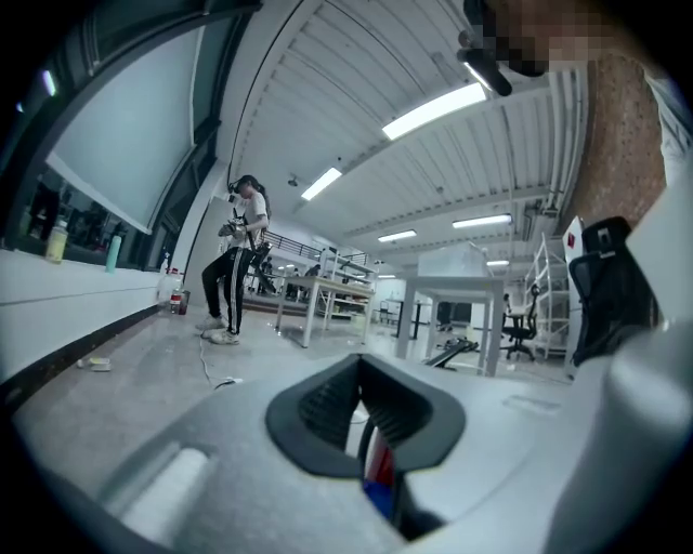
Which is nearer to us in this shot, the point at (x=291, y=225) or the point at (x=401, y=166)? The point at (x=401, y=166).
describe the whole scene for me A fisheye view of a large indoor workspace with tables, office chairs and shelving. Someone stands on the left near a window ledge with bottles on it, and part of another person shows at the top right. Dark gripper jaws are in the foreground, with something red, white and blue visible between them.
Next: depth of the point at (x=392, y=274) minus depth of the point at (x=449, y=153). Approx. 3.09 m.
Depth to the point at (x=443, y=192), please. Approx. 2.65 m.
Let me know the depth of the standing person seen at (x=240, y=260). Approx. 1.22 m.
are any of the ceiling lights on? Yes, several of the ceiling lights are on.
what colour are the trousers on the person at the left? They're black with white stripes down the side.
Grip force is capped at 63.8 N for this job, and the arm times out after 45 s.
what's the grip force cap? 63.8 N
